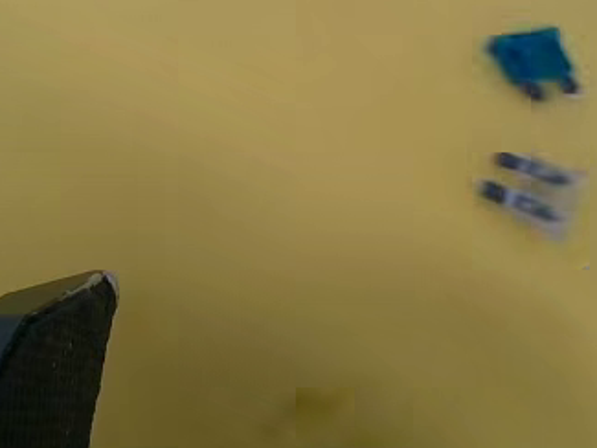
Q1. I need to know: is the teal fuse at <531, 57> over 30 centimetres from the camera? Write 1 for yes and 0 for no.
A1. 0

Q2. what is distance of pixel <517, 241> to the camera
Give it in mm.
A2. 146 millimetres

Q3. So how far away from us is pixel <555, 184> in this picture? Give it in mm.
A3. 158 millimetres

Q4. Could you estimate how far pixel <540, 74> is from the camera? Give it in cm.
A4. 17.1 centimetres

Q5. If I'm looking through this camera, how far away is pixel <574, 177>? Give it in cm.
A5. 16.0 centimetres

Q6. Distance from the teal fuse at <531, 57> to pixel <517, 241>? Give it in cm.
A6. 5.1 centimetres

